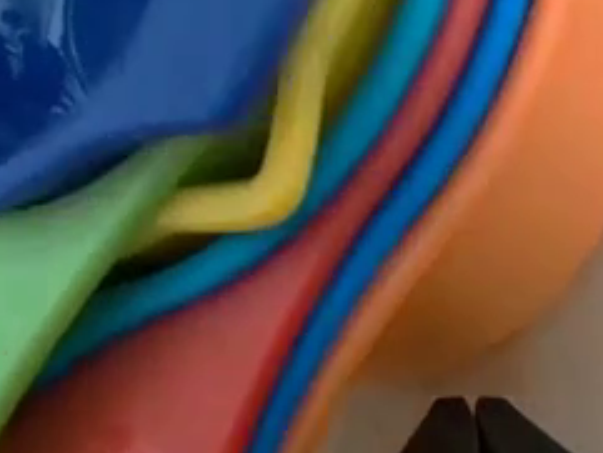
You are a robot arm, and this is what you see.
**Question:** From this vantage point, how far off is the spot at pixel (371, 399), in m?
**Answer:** 0.127 m

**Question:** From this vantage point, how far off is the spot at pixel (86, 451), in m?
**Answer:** 0.075 m

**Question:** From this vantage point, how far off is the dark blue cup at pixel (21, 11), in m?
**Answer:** 0.077 m

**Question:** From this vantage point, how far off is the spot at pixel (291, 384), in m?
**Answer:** 0.071 m

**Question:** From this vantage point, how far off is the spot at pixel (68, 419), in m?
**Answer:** 0.076 m

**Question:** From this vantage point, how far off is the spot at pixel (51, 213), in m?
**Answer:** 0.071 m

